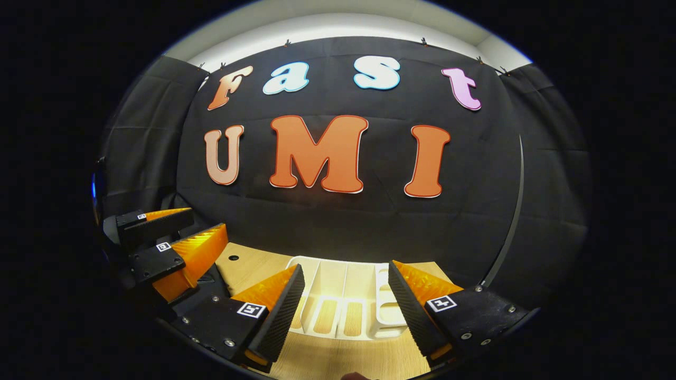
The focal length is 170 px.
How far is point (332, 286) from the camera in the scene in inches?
17.87

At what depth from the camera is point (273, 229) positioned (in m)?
0.70

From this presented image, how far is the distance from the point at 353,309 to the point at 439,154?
652mm

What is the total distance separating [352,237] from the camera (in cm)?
65.5

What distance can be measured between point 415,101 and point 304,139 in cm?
43.8

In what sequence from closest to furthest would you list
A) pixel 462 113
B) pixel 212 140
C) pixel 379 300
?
pixel 379 300
pixel 462 113
pixel 212 140

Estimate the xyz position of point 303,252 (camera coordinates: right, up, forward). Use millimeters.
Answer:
(-158, -293, 706)

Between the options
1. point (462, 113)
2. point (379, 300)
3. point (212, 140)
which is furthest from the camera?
point (212, 140)

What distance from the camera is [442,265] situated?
636mm

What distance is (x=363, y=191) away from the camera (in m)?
0.59

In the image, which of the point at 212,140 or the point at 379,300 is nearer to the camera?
the point at 379,300

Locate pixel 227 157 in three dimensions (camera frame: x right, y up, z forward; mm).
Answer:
(-505, 191, 632)

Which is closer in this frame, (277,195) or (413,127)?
(413,127)

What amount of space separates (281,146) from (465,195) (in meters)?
0.75

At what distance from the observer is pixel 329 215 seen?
2.099 ft

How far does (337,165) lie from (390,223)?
1.030 ft

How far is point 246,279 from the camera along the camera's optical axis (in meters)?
0.51

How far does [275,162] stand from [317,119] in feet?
0.80

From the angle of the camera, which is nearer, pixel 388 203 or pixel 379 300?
pixel 379 300

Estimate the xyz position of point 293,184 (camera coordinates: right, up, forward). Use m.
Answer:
(-0.170, 0.041, 0.620)

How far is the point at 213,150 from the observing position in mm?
630

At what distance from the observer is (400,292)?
10.2cm

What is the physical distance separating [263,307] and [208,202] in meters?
0.93
